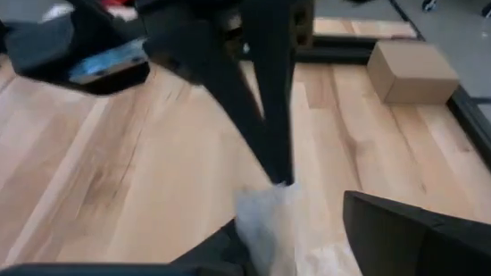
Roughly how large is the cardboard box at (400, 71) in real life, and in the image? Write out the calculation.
Physical size ≈ 13.1 cm
Opposite edges: (368, 71), (454, 71)
Size in the image = 454 - 368 = 86 px
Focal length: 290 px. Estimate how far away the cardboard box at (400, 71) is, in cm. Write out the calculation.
Distance = focal length · physical size / size in the image = 290 · 13.1 / 86 = 44.2 cm
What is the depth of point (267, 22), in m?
0.113
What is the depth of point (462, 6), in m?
2.756
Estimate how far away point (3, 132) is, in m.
0.359
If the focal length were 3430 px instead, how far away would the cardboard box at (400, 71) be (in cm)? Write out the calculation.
Distance = focal length · physical size / size in the image = 3430 · 13.1 / 86 = 522.5 cm
